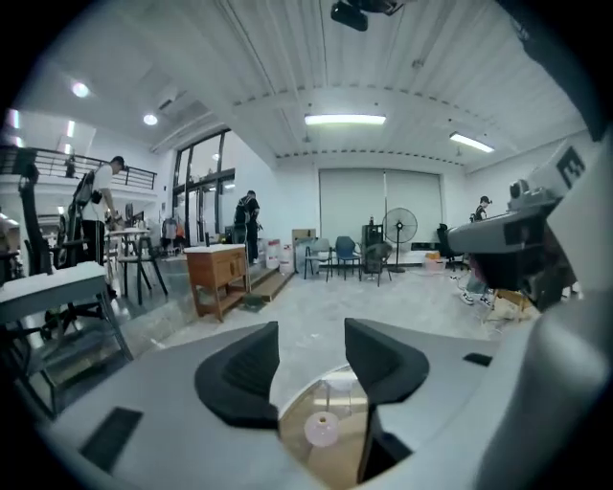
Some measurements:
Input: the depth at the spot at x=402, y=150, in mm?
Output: 2708
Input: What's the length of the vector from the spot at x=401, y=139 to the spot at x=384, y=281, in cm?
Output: 292.3
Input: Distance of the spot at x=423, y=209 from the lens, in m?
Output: 3.083
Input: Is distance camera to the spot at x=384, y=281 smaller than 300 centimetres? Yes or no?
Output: Yes.
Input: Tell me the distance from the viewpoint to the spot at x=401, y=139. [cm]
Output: 228.8
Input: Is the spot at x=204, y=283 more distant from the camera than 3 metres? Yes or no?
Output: No.
